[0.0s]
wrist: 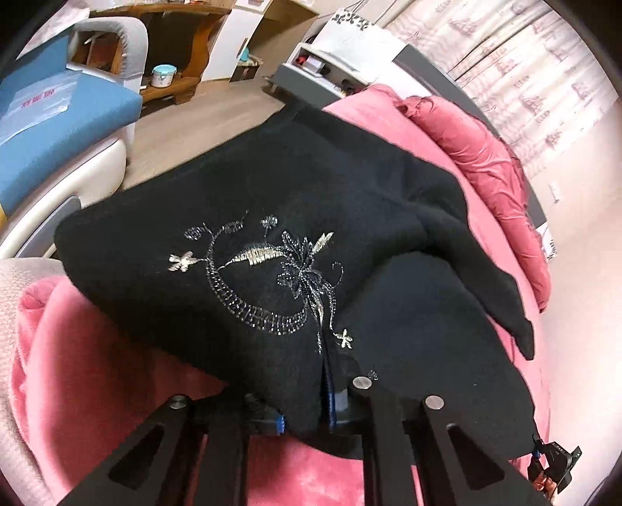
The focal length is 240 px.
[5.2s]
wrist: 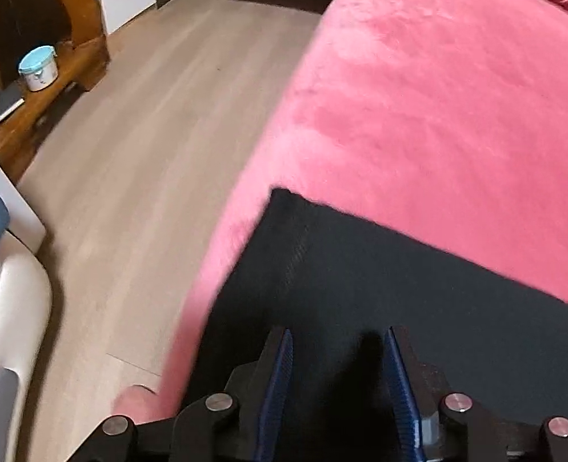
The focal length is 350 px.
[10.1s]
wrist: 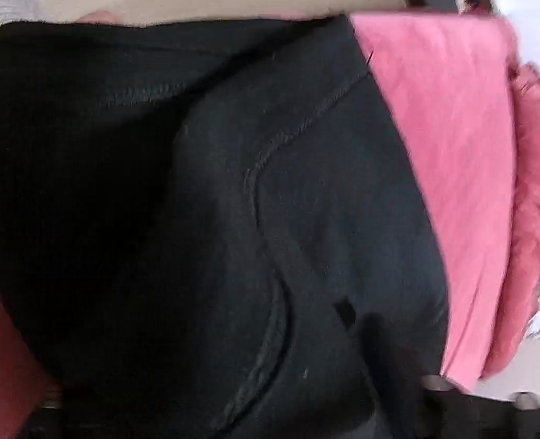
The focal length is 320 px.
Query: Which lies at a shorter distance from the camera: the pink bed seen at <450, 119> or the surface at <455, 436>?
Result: surface at <455, 436>
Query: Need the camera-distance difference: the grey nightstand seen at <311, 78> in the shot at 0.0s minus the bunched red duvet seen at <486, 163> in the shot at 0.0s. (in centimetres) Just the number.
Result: 33.8
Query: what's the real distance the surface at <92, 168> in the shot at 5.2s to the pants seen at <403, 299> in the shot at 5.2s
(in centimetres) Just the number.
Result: 83.2
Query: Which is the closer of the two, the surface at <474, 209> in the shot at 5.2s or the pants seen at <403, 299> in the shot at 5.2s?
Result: pants seen at <403, 299> in the shot at 5.2s
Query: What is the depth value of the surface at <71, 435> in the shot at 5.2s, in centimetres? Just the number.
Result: 47.2
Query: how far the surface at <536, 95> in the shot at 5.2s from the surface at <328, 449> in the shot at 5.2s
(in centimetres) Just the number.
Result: 34.7
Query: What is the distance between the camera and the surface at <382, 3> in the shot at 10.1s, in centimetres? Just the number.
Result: 102.3
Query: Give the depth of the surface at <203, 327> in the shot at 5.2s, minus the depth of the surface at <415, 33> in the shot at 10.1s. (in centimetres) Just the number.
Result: -13.0
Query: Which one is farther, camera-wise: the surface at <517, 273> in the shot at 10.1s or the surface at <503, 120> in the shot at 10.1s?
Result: surface at <517, 273> in the shot at 10.1s
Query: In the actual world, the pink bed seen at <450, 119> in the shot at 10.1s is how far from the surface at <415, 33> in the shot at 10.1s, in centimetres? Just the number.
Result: 11.9
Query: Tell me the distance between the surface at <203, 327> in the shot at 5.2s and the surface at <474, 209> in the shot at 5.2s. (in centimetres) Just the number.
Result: 16.1
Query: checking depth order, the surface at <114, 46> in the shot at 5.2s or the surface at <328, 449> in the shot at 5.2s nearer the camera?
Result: surface at <328, 449> in the shot at 5.2s
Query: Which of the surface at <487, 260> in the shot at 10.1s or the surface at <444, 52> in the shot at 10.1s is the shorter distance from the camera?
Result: surface at <444, 52> in the shot at 10.1s
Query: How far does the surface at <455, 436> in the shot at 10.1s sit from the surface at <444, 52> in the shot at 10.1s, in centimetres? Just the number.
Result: 42.2
